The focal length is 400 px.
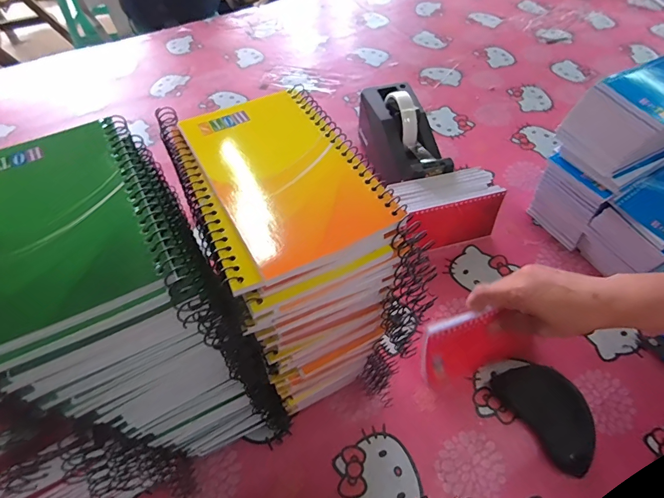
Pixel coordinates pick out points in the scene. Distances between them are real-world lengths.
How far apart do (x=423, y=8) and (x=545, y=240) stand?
70.8cm

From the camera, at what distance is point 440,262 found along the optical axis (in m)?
0.52

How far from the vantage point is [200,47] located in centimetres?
86.8

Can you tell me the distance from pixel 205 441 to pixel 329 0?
3.407 ft

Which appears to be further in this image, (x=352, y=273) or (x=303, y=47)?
(x=303, y=47)

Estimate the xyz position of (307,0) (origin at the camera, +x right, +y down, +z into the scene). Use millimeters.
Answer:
(-65, -651, 1037)

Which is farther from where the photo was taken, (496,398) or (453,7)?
(453,7)

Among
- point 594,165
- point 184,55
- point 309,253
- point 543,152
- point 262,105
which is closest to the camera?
point 309,253

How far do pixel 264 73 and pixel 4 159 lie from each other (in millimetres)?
659

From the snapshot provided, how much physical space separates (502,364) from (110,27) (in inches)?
110.65

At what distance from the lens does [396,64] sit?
81.1 cm

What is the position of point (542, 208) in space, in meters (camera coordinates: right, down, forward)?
(0.294, -0.056, 0.553)

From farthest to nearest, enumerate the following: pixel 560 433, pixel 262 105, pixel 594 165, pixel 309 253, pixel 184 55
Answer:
1. pixel 184 55
2. pixel 594 165
3. pixel 560 433
4. pixel 262 105
5. pixel 309 253

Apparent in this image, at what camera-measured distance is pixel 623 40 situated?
857 millimetres

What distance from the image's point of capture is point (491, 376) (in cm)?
43.4

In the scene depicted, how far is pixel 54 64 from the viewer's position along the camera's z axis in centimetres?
83.9

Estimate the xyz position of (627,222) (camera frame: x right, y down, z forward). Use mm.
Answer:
(337, -30, 451)

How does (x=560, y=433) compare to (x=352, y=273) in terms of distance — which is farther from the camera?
(x=560, y=433)

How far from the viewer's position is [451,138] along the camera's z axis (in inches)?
26.52

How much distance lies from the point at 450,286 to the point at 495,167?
24.3 cm

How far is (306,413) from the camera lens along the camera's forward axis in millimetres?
415

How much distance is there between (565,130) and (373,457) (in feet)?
1.40

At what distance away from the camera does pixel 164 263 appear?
0.18 metres
